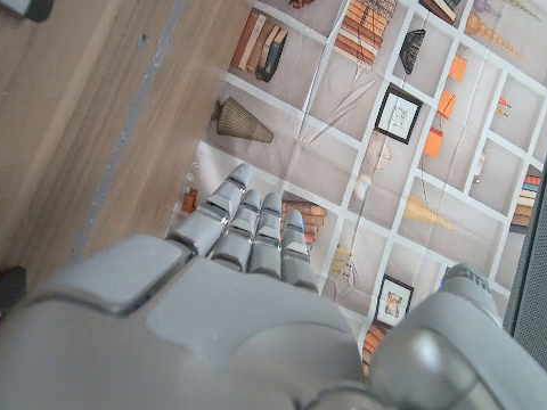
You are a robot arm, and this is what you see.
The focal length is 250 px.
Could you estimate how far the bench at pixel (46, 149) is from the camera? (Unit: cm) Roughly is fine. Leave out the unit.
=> 18
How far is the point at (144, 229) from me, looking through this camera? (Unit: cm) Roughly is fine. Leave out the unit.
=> 40
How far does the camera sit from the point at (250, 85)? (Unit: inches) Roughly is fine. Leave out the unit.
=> 22
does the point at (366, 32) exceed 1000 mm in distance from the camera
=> no
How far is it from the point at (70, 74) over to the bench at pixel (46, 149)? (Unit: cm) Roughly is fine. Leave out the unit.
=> 5
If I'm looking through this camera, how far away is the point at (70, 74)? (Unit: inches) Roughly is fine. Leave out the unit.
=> 7
